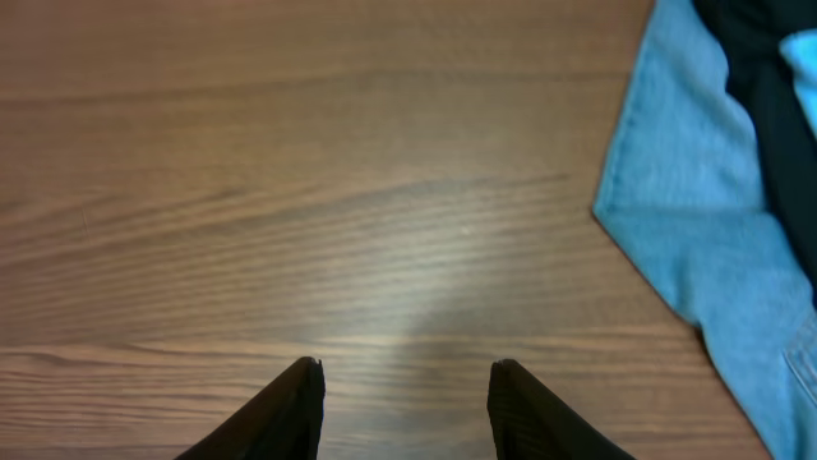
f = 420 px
How far must the arm move sideways so the gripper is aligned with the blue garment located at <682, 212> in m?
right by 0.204
Quick check: fingertips to the blue garment located at <682, 212>, along the approach axis, how far in m? Leave out the unit.
0.212
